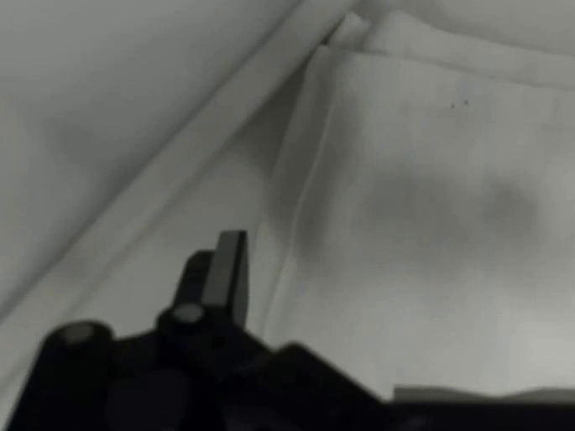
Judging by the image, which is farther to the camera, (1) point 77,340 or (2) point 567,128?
(2) point 567,128

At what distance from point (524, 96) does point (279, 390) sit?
15.8 cm

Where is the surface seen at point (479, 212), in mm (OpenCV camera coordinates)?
(66, -1, 210)

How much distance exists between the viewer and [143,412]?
0.384ft

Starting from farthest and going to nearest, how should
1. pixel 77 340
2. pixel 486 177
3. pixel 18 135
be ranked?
pixel 486 177 → pixel 18 135 → pixel 77 340

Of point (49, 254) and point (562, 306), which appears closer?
point (49, 254)

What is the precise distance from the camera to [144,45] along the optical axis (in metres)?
0.192

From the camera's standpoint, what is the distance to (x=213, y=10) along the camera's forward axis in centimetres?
19.5

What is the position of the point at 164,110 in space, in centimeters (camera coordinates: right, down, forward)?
(-3.9, -3.4, 19.6)

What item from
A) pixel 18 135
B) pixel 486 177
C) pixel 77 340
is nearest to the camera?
pixel 77 340

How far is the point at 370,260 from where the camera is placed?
20.6 centimetres

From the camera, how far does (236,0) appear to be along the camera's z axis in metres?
0.196

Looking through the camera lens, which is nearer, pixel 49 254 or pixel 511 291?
pixel 49 254

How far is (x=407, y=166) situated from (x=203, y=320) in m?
0.110

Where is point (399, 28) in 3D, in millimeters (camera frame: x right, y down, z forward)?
(36, -61, 196)

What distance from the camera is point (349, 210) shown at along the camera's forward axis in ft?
0.666

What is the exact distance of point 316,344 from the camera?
206mm

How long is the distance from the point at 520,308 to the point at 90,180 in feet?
0.496

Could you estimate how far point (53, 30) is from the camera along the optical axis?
0.187 m

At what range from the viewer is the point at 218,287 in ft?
0.429

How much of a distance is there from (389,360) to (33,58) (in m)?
0.150

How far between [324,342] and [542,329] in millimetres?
78

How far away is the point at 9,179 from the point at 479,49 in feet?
0.515
